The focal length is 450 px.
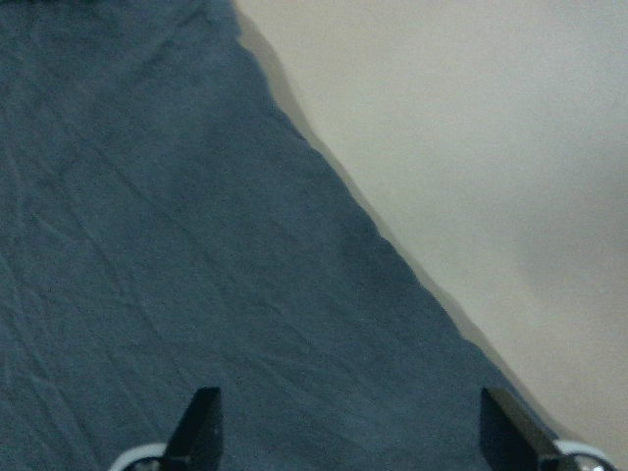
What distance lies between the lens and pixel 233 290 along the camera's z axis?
0.25 metres

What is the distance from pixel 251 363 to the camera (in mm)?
240

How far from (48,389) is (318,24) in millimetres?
261

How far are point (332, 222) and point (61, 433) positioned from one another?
18.9cm

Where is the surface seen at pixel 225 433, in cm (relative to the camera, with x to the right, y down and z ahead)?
(-4.7, 10.3, 23.5)

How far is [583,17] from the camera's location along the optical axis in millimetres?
239

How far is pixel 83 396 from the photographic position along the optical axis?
0.823ft

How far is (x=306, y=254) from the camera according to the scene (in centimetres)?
24.5

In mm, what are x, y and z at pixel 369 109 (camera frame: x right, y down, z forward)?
(31, -70, 255)

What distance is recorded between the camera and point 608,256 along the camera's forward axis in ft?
0.70

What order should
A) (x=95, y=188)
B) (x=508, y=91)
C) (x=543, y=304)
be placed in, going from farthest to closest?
(x=95, y=188)
(x=508, y=91)
(x=543, y=304)

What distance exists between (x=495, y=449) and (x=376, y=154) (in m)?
0.16

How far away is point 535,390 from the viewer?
0.683ft

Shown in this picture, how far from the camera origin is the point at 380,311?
0.771 ft

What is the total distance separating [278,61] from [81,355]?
0.20 meters

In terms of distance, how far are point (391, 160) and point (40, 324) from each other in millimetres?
222

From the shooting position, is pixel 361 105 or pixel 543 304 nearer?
pixel 543 304

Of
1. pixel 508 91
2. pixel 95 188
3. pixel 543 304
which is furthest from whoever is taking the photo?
pixel 95 188

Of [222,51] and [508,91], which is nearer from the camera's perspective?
[508,91]

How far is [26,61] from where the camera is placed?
29.0 cm

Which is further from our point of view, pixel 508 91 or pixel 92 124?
pixel 92 124

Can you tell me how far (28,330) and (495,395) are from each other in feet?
0.84

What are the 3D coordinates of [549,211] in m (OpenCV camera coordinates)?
(0.117, -0.011, 0.227)
